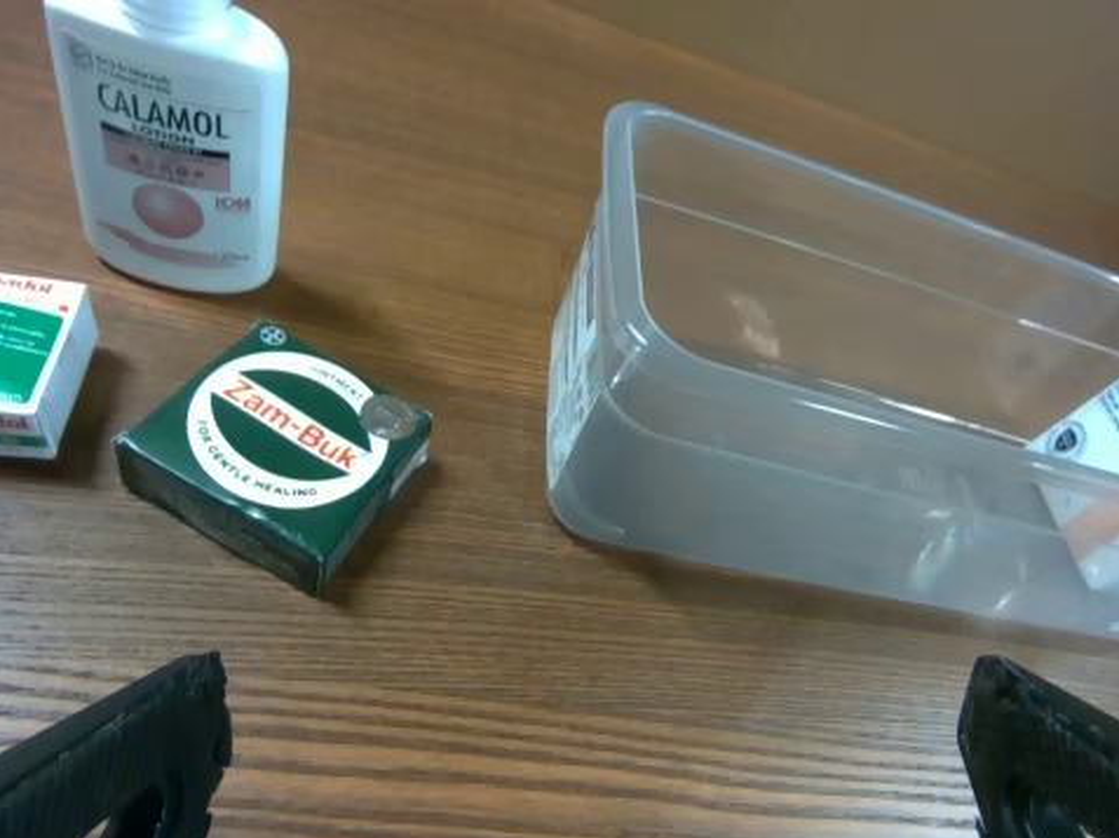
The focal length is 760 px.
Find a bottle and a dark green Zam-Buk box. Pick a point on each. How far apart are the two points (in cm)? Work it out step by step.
Bottle: at (172, 66), depth ≈ 20.7 cm
Dark green Zam-Buk box: at (277, 454), depth ≈ 21.6 cm
Difference across the image ≈ 11.0 cm
Depth difference = 21.6 − 20.7 = 0.9 cm
Total distance = √(difference across the image² + depth difference²) = √(11.0² + 0.9²) = 11.0 cm
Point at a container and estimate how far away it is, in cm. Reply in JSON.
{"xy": [824, 348], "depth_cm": 36.0}
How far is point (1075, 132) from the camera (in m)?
0.647
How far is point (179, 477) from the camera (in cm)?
20.3
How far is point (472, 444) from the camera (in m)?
0.276
